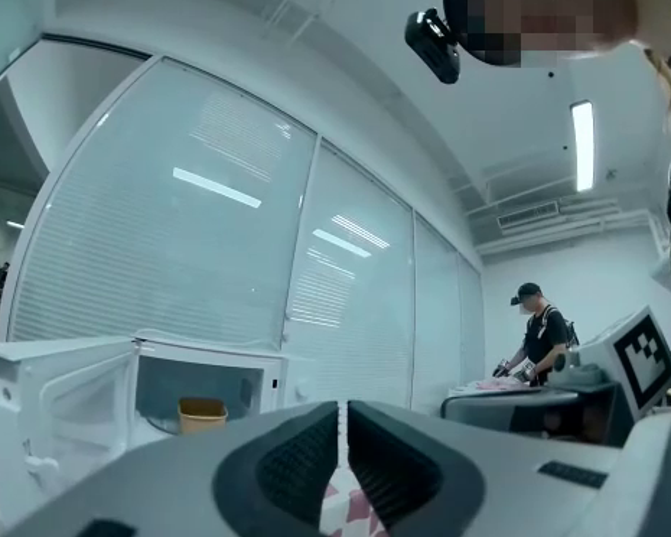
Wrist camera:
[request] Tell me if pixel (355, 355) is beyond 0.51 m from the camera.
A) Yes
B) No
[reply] A) Yes
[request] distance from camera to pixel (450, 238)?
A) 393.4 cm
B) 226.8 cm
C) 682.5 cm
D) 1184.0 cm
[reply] B) 226.8 cm
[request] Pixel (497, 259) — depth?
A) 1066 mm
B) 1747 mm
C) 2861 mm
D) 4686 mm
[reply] C) 2861 mm
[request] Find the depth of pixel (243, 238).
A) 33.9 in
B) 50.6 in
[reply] A) 33.9 in
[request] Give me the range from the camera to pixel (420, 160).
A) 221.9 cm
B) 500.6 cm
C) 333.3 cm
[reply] A) 221.9 cm
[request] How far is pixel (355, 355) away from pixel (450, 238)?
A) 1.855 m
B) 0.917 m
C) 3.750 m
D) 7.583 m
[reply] A) 1.855 m
